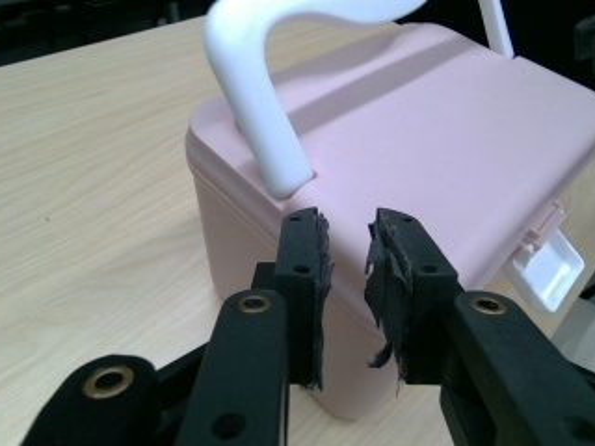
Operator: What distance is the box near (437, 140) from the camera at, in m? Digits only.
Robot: 0.190
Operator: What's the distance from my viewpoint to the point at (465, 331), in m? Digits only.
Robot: 0.066
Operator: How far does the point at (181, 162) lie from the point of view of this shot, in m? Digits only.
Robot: 0.391
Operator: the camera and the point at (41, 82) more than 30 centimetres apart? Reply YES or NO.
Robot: YES.
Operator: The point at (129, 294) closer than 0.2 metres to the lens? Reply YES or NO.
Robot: NO.
